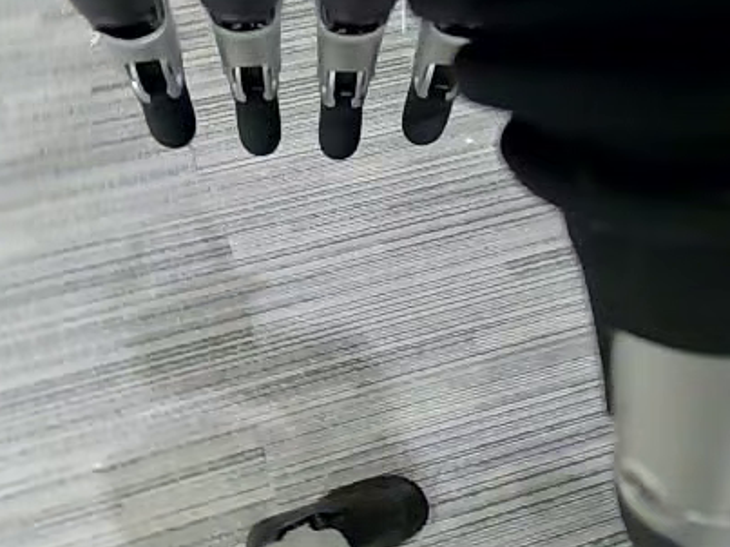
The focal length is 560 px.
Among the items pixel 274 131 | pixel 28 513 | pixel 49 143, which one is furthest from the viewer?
pixel 49 143

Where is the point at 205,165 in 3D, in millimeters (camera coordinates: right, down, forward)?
(-191, -129, 666)

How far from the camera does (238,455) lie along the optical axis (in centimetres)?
58.1

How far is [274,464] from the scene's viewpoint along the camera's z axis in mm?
583

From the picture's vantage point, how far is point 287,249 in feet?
2.128

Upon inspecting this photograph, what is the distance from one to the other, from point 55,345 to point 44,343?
0.037 feet

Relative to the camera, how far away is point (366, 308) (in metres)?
0.639

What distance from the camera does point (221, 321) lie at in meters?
0.617

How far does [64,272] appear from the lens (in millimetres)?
613

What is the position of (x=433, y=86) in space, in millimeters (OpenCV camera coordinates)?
(18, -51, 154)

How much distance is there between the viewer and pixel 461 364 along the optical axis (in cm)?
63.4

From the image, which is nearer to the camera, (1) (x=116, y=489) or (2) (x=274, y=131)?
(2) (x=274, y=131)

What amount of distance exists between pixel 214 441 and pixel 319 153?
0.353 metres

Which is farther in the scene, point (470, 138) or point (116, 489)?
point (470, 138)

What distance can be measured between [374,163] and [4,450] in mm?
507

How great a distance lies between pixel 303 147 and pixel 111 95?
0.800 feet

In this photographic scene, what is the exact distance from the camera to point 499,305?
2.159 ft

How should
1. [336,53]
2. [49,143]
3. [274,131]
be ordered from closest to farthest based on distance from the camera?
[336,53] < [274,131] < [49,143]

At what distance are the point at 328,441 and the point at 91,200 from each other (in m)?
0.384

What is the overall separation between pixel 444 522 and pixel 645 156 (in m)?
0.603

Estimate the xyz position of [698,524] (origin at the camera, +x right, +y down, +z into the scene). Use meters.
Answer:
(0.036, 0.027, 0.064)

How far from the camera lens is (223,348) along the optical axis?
61.0cm
